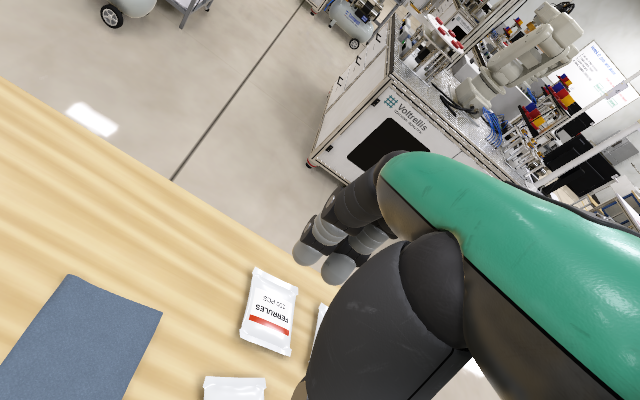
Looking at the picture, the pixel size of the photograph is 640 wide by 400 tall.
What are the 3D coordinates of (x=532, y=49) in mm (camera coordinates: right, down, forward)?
(1222, -866, 2174)

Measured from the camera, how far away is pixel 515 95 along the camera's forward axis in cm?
290.4

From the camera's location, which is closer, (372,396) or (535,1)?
(372,396)

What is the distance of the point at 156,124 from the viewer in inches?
75.71

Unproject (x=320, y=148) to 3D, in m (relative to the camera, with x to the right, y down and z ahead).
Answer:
(0.003, -0.325, 2.388)

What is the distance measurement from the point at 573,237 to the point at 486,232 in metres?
0.017

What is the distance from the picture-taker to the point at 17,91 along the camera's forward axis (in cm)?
66.7

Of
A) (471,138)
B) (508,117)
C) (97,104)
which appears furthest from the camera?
(508,117)

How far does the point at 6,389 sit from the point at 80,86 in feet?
5.539

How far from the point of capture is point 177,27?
8.183ft

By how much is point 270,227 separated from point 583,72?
376.58 inches

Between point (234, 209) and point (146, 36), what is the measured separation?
1225 millimetres

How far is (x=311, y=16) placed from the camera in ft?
13.605

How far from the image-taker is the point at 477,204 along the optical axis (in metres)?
0.096

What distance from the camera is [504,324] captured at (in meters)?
0.074

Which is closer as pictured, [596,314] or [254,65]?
[596,314]

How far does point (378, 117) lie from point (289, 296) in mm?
1609

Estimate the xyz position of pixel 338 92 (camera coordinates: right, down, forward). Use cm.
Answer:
(14.0, -81.3, 285.8)

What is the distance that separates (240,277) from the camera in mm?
742

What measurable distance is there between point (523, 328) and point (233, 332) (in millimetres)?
663

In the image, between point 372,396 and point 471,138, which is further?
point 471,138

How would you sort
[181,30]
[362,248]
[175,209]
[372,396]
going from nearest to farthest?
[372,396] < [362,248] < [175,209] < [181,30]

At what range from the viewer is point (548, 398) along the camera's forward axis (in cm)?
6.5
